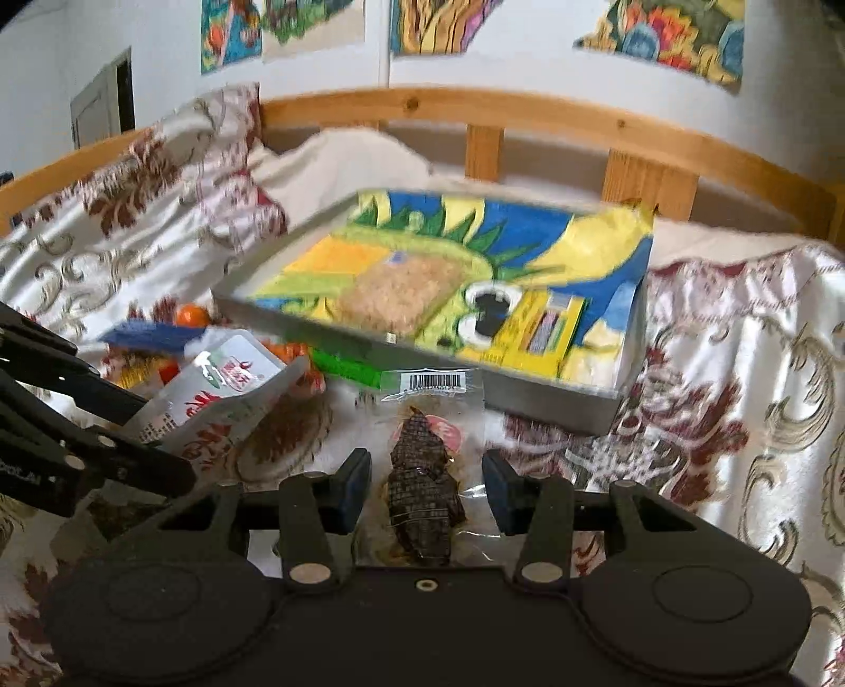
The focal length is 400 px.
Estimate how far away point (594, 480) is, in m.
0.18
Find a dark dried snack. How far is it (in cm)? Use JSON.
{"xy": [423, 504], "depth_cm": 12.3}
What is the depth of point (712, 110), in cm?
33.6
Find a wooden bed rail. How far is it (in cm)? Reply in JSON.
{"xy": [658, 160], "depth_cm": 36.8}
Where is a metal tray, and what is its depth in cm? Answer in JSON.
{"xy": [573, 406], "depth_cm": 20.4}
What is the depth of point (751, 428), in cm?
16.6
